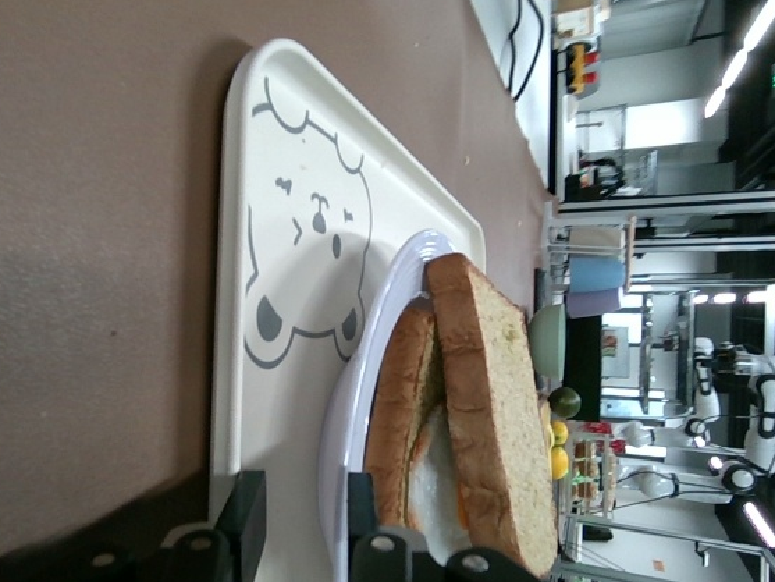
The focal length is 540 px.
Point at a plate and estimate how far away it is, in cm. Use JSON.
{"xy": [342, 440], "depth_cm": 18.5}
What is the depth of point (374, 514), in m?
0.14
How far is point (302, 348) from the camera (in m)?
0.21
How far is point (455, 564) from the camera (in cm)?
11.0
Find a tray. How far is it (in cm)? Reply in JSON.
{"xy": [324, 194], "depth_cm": 22.8}
